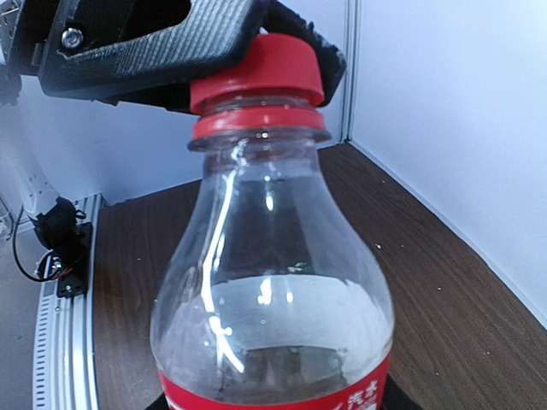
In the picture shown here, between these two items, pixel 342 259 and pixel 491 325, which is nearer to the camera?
pixel 342 259

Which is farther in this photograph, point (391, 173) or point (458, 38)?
point (391, 173)

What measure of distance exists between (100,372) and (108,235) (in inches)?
12.09

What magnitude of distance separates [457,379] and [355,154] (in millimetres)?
608

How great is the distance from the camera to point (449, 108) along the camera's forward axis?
19.31 inches

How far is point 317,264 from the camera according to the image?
0.198 ft

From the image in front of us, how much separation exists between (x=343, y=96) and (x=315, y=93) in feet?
2.61

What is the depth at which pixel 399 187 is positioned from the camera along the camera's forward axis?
2.137 feet

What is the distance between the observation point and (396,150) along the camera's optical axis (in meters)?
0.68

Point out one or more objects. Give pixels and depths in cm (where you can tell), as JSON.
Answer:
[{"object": "short clear bottle", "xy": [273, 282]}, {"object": "red cap", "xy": [256, 73], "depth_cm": 5.7}]

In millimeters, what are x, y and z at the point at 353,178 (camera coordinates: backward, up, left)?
(-682, 61, -182)

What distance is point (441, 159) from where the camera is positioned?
0.55 metres

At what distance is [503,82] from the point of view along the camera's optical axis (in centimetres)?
35.9

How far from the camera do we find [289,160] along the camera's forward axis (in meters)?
0.06

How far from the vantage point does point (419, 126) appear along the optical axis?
587 mm

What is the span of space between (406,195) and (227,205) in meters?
0.65

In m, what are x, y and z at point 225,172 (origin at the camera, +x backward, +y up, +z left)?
(-0.064, 0.007, 0.012)
